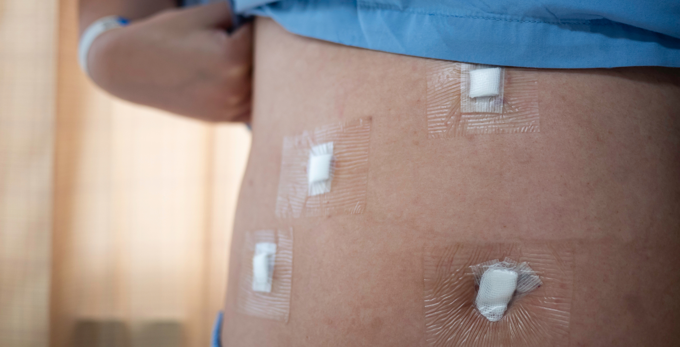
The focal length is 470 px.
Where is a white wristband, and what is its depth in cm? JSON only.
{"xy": [96, 34], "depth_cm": 41.9}
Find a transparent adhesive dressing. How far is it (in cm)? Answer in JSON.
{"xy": [325, 170], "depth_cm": 30.4}
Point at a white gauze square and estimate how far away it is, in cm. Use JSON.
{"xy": [495, 292], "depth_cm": 26.3}
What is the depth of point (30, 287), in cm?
56.3
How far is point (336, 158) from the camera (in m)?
0.306
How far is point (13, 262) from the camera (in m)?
0.557
